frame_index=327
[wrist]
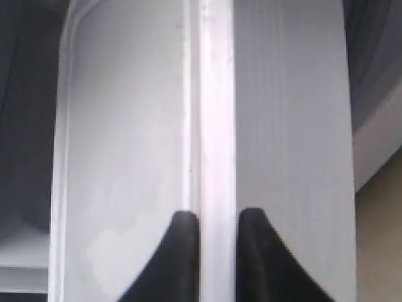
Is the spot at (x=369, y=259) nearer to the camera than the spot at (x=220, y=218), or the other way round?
It looks like the spot at (x=220, y=218) is nearer.
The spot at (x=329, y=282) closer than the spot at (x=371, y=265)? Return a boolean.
true
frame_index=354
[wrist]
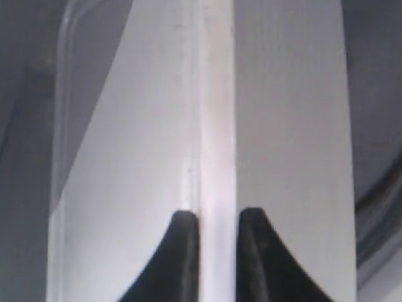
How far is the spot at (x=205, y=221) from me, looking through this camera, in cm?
Estimated at 10.9 cm.
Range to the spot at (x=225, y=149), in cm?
Looks like 11.2 cm.
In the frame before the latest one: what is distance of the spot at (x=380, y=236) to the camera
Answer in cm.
The camera is 29.8 cm from the spot at (x=380, y=236).
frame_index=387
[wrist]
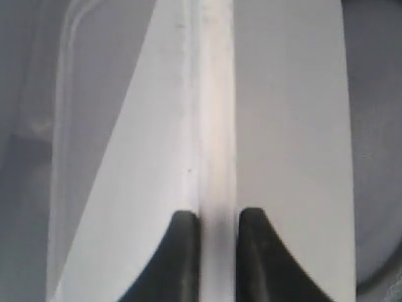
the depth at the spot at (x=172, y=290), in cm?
Depth: 8.4 cm.
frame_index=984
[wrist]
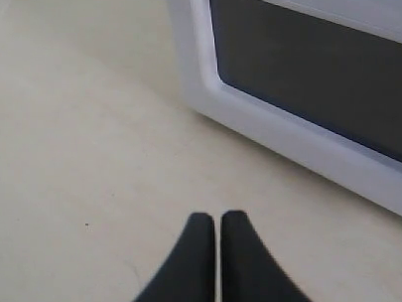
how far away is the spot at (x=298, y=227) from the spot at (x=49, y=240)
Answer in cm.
25.3 cm or so.
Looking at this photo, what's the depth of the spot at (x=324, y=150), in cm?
Looks like 47.8 cm.
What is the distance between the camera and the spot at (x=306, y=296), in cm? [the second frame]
I'd estimate 8.1 cm.
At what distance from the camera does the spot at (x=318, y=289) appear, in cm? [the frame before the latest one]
It's 8.4 cm away.
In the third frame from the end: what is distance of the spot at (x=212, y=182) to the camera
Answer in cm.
Roughly 11.0 cm.
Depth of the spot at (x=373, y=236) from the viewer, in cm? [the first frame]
Roughly 30.4 cm.
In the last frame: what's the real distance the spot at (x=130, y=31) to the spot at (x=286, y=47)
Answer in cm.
It comes to 40.8 cm.
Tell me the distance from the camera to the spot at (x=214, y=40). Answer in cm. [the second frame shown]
The spot at (x=214, y=40) sits about 11.6 cm away.
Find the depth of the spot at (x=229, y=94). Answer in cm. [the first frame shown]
Roughly 11.5 cm from the viewpoint.
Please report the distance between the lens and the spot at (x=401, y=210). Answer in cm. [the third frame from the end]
Somewhere near 21.6 cm.
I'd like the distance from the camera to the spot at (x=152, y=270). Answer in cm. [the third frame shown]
Close to 9.0 cm.
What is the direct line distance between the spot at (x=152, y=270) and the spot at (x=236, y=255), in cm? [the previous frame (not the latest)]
Close to 2.8 cm.
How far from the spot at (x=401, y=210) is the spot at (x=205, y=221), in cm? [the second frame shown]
Around 13.8 cm, point to point.
